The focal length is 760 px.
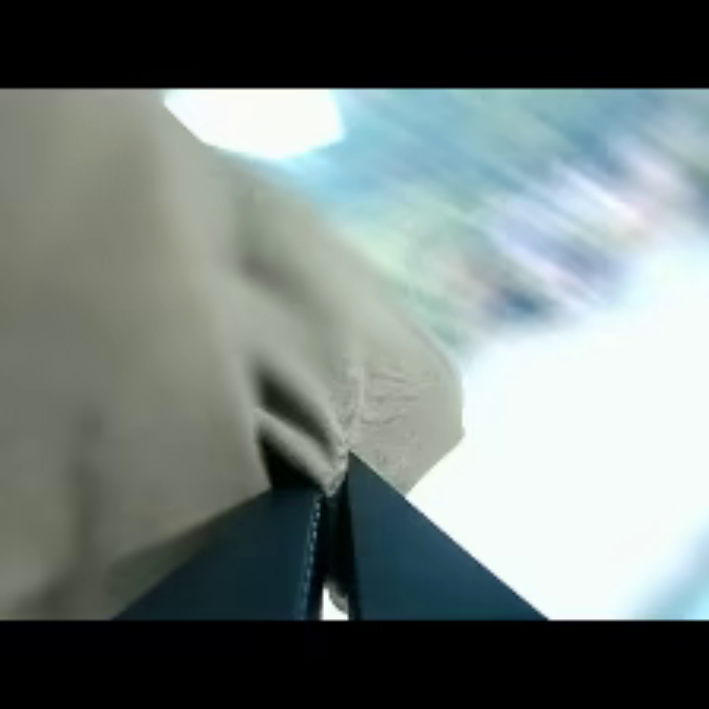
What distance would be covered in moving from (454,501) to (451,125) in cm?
19.4

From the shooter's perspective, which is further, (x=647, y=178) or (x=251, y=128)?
(x=647, y=178)

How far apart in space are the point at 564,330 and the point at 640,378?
73mm

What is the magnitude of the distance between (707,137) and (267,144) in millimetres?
313

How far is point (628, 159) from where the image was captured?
45.4cm

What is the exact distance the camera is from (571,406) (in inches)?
17.28

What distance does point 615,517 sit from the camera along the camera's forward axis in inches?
18.14

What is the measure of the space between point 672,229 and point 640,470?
15.2 centimetres

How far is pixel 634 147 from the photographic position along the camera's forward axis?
17.97 inches

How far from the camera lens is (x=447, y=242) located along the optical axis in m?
0.388

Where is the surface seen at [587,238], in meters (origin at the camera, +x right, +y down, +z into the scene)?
(0.148, -0.074, 0.439)

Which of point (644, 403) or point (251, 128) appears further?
point (644, 403)

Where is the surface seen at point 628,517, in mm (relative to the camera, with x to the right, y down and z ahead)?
(183, 93, 467)

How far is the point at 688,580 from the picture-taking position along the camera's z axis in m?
0.497

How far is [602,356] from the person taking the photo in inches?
17.75

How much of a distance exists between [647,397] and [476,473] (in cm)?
14.3

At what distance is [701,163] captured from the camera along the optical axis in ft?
1.601

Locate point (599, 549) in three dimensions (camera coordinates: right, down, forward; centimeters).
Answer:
(16.1, 10.9, 45.4)

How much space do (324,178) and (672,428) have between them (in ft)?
0.949

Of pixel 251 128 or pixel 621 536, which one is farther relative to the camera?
pixel 621 536

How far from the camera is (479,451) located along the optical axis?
0.404 metres
